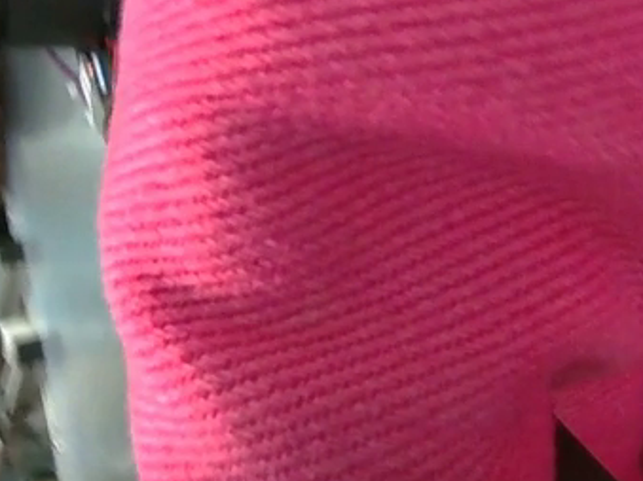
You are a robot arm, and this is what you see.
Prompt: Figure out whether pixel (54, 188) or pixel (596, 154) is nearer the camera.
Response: pixel (596, 154)

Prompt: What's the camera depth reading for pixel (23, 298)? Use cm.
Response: ~83.3 centimeters

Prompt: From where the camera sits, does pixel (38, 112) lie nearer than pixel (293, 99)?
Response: no

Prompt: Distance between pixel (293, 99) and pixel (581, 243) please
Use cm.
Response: ~3.2 centimeters

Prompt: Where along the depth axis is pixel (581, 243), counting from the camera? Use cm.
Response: ~7.4 centimeters

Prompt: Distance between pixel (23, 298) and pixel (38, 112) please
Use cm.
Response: ~25.6 centimeters

